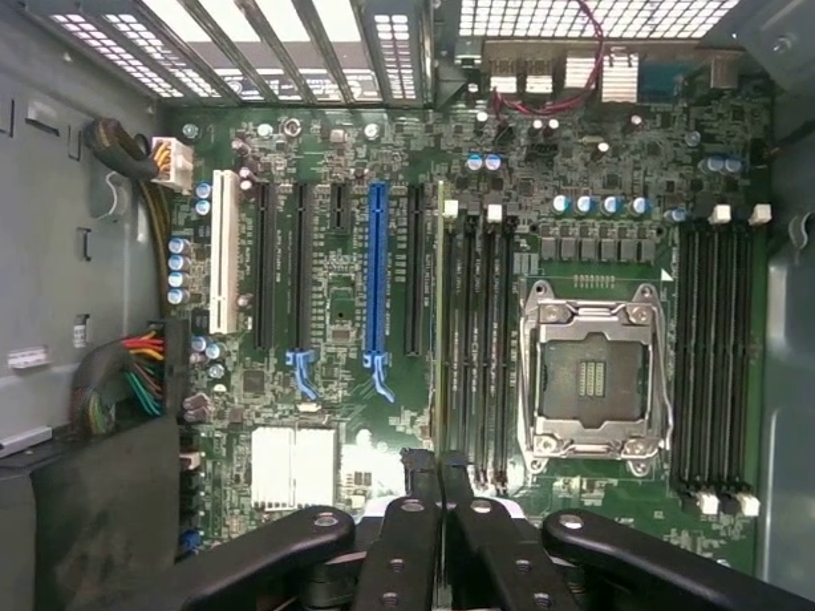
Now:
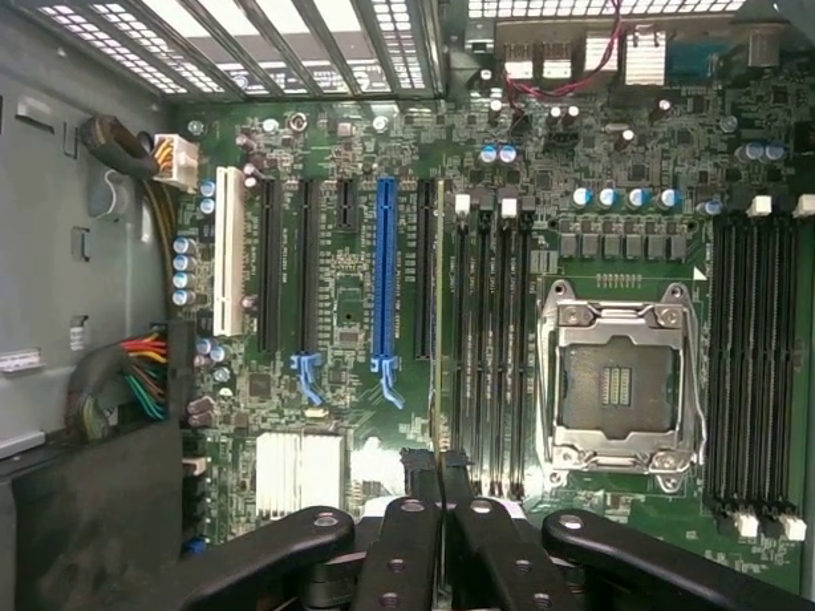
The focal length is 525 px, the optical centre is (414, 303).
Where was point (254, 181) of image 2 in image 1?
[249, 184]
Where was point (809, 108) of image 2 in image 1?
[762, 126]
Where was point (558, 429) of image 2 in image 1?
[538, 419]
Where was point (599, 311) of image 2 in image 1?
[576, 309]
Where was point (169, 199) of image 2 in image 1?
[164, 201]
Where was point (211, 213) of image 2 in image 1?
[207, 214]
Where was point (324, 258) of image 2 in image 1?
[317, 259]
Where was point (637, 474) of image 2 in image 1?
[611, 460]
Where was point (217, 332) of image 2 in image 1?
[213, 330]
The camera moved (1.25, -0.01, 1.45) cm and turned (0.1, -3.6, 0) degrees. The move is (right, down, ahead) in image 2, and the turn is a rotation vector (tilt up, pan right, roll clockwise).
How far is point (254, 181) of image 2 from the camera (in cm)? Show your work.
In image 1: (249, 184)
Lens distortion: small
Corrected for the turn = (249, 184) rotated by (-0.1, 3.6, 0) degrees = (285, 187)
Parallax in x = 285 - 254 = 31 px
Pixels from centre = 285 - 414 = -129 px
Depth = (focal length · move right - pixels from centre · move ahead) / parallax = (525 · 1.25 - (-129) · 1.45) / 31 = (656.25 - (-187.05)) / 31 = 843.3 / 31 = 27.2 cm
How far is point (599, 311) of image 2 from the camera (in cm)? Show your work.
In image 1: (576, 309)
Lens distortion: small
Corrected for the turn = (576, 309) rotated by (-0.1, 3.6, 0) degrees = (613, 310)
Parallax in x = 613 - 599 = 14 px
Pixels from centre = 613 - 414 = 199 px
Depth = (focal length · move right - pixels from centre · move ahead) / parallax = (525 · 1.25 - 199 · 1.45) / 14 = (656.25 - 288.55) / 14 = 367.7 / 14 = 26.3 cm
